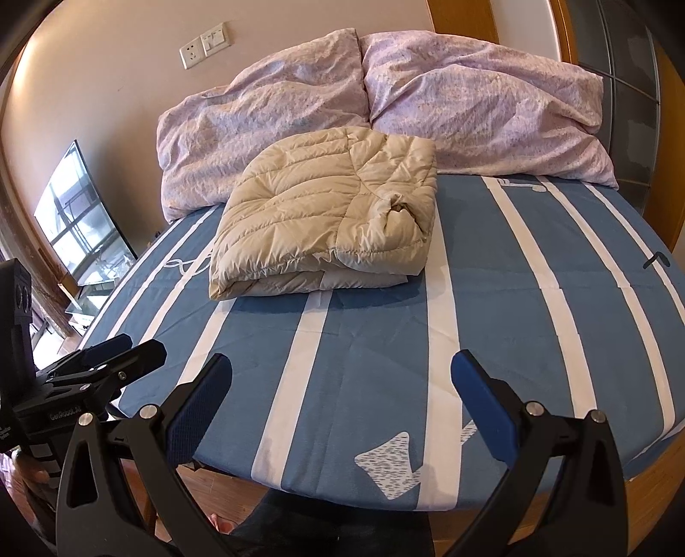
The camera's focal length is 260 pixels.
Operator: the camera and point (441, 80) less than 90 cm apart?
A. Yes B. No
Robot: A. Yes
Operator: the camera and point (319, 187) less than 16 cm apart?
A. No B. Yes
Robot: A. No
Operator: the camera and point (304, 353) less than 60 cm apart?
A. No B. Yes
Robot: B. Yes
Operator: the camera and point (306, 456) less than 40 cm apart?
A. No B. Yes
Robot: B. Yes
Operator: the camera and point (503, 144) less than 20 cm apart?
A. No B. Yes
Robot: A. No
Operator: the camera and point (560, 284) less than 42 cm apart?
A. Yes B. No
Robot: A. Yes
